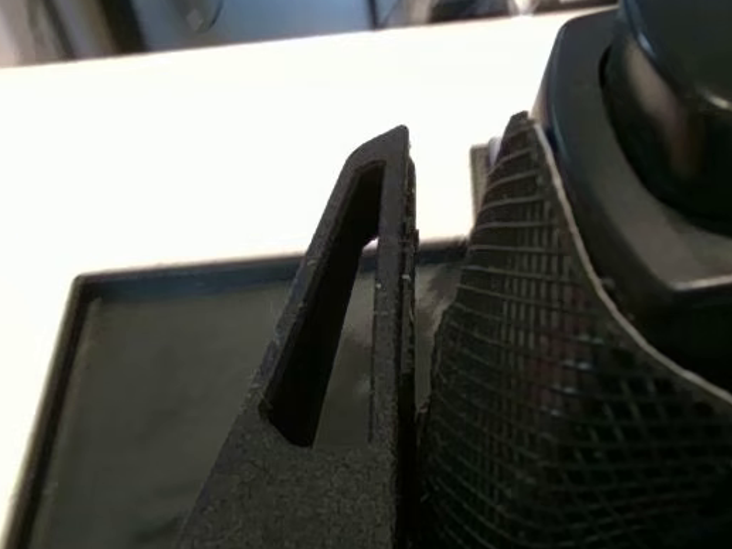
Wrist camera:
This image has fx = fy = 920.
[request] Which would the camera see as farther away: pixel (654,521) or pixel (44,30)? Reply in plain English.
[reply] I think pixel (44,30).
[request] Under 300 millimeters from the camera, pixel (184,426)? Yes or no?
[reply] No
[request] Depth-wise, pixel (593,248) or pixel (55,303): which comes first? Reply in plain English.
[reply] Pixel (593,248) is closer to the camera.
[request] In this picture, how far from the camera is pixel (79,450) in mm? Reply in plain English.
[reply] Its depth is about 387 millimeters.
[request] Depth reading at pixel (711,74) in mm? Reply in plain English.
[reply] I'd estimate 56 millimeters.
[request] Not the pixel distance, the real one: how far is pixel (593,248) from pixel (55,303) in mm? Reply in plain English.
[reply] Around 425 millimeters, point to point.
